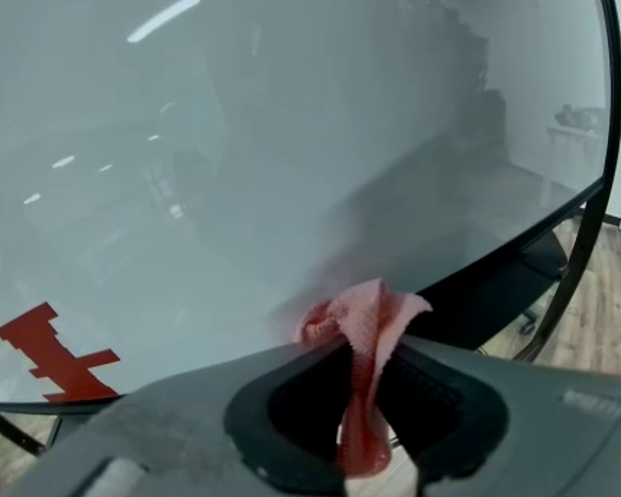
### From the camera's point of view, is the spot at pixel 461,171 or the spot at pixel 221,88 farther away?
The spot at pixel 461,171.

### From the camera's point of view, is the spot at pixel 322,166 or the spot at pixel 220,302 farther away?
The spot at pixel 220,302.

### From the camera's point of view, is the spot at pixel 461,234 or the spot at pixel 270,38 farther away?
The spot at pixel 461,234.

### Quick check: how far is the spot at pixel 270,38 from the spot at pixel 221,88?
2.6 cm.

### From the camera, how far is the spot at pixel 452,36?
6.2 cm.

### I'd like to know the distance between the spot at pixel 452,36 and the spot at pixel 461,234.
11.7 cm.

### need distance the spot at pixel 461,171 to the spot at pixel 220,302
14.9 cm.

